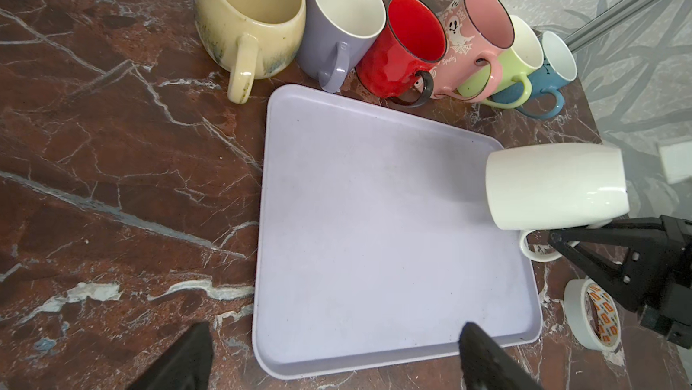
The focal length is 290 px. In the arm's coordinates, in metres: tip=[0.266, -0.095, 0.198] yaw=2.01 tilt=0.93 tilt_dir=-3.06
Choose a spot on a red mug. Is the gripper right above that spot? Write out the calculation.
Red mug: at (392, 59)
Where the gripper would land: (243, 318)
Offset right in the picture ≈ 0.127 m
Offset up in the picture ≈ 0.254 m
Picture right, in the arm's axes = (cos(yaw), sin(yaw)) = (cos(2.01), sin(2.01)) = (-0.425, 0.905)
Picture up, in the arm's axes = (-sin(yaw), cos(yaw)) = (-0.905, -0.425)
Move = offset right × picture right + offset up × picture up = 0.127 × (-0.425, 0.905) + 0.254 × (-0.905, -0.425) = (-0.284, 0.007) m
Goal = tip + move = (0.266, -0.095) + (-0.284, 0.007) = (-0.018, -0.088) m
Distance to move = √((-0.284)² + 0.007²) = 0.284 m
Lined up (within 0.02 m)? 0.284 ≥ 0.02, so no
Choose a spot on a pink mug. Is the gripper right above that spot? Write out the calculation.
Pink mug: at (462, 45)
Where the gripper would land: (243, 318)
Offset right in the picture ≈ 0.210 m
Offset up in the picture ≈ 0.279 m
Picture right, in the arm's axes = (cos(yaw), sin(yaw)) = (cos(2.01), sin(2.01)) = (-0.425, 0.905)
Picture up, in the arm's axes = (-sin(yaw), cos(yaw)) = (-0.905, -0.425)
Move = offset right × picture right + offset up × picture up = 0.210 × (-0.425, 0.905) + 0.279 × (-0.905, -0.425) = (-0.342, 0.071) m
Goal = tip + move = (0.266, -0.095) + (-0.342, 0.071) = (-0.076, -0.024) m
Distance to move = √((-0.342)² + 0.071²) = 0.349 m
Lined up (within 0.02 m)? 0.349 ≥ 0.02, so no
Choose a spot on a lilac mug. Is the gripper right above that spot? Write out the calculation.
Lilac mug: at (326, 45)
Where the gripper would land: (243, 318)
Offset right in the picture ≈ 0.046 m
Offset up in the picture ≈ 0.243 m
Picture right, in the arm's axes = (cos(yaw), sin(yaw)) = (cos(2.01), sin(2.01)) = (-0.425, 0.905)
Picture up, in the arm's axes = (-sin(yaw), cos(yaw)) = (-0.905, -0.425)
Move = offset right × picture right + offset up × picture up = 0.046 × (-0.425, 0.905) + 0.243 × (-0.905, -0.425) = (-0.239, -0.062) m
Goal = tip + move = (0.266, -0.095) + (-0.239, -0.062) = (0.027, -0.157) m
Distance to move = √((-0.239)² + (-0.062)²) = 0.247 m
Lined up (within 0.02 m)? 0.247 ≥ 0.02, so no
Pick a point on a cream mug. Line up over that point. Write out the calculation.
Cream mug: at (240, 37)
Where the gripper would land: (243, 318)
Offset right in the picture ≈ -0.039 m
Offset up in the picture ≈ 0.207 m
Picture right, in the arm's axes = (cos(yaw), sin(yaw)) = (cos(2.01), sin(2.01)) = (-0.425, 0.905)
Picture up, in the arm's axes = (-sin(yaw), cos(yaw)) = (-0.905, -0.425)
Move = offset right × picture right + offset up × picture up = -0.039 × (-0.425, 0.905) + 0.207 × (-0.905, -0.425) = (-0.171, -0.123) m
Goal = tip + move = (0.266, -0.095) + (-0.171, -0.123) = (0.095, -0.218) m
Distance to move = √((-0.171)² + (-0.123)²) = 0.211 m
Lined up to begin with (within 0.02 m)? 0.211 ≥ 0.02, so no
